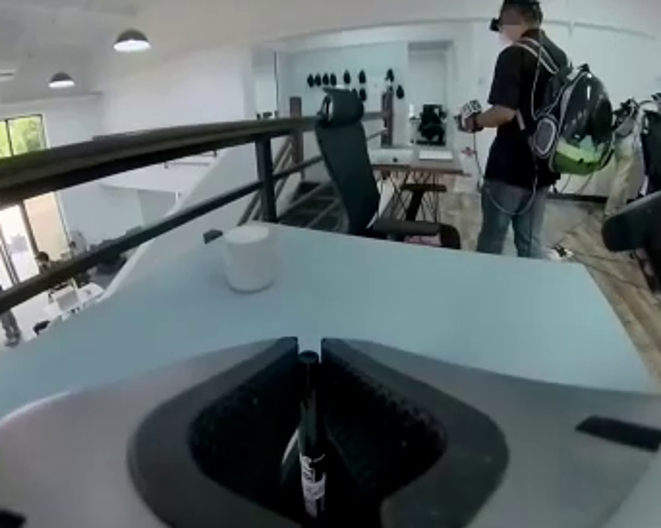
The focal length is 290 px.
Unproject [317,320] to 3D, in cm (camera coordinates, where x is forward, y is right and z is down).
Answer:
(44.5, -1.8, 8.4)

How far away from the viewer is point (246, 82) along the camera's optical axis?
166.33 inches

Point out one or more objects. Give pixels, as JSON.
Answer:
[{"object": "pen", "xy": [312, 447]}]

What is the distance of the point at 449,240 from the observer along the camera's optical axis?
1.430m

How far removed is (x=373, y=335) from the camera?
1.356 ft

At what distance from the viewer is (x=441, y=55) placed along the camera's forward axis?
455.9 cm

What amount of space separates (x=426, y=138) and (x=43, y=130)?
8.534 m

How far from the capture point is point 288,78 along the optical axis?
5466 millimetres

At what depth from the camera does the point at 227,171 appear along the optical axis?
2.940 meters

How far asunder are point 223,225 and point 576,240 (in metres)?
3.586

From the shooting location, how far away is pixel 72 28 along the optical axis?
125.99 inches

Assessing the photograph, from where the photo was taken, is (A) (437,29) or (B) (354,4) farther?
(A) (437,29)

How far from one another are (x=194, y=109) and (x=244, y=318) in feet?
18.915

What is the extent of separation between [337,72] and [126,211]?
651.3cm

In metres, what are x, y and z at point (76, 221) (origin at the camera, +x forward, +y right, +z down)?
(5.697, -6.213, -0.749)

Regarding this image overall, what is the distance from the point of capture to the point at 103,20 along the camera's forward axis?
339.1cm

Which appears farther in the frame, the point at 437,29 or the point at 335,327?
the point at 437,29

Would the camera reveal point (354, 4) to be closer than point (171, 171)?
Yes
